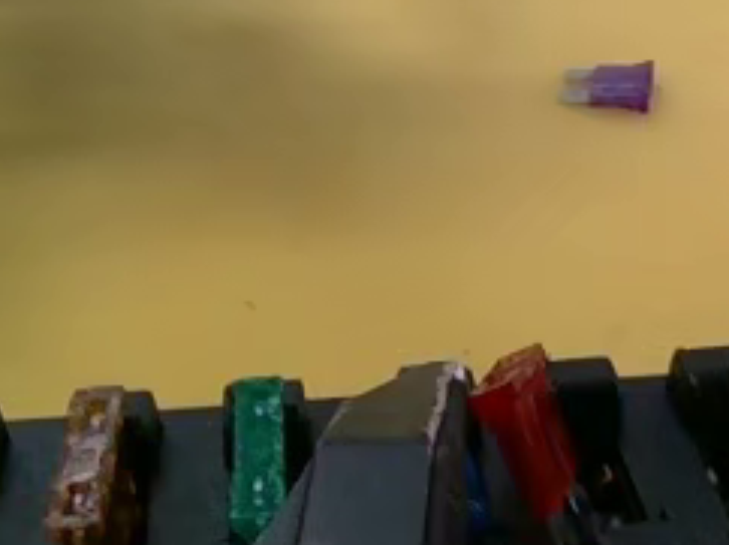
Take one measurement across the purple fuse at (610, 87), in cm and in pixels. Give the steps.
Actual span ≈ 1.9 cm
Edges: (561, 87), (655, 87)
Apparent span = 655 - 561 = 94 px
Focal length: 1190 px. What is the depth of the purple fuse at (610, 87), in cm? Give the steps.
Distance = focal length × actual span / apparent span = 1190 × 1.9 / 94 = 24.1 cm
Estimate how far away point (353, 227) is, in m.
0.190
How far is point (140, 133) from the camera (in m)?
0.211
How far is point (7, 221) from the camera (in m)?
0.187
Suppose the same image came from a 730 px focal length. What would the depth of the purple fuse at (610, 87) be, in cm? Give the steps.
Distance = focal length × actual span / apparent span = 730 × 1.9 / 94 = 14.8 cm
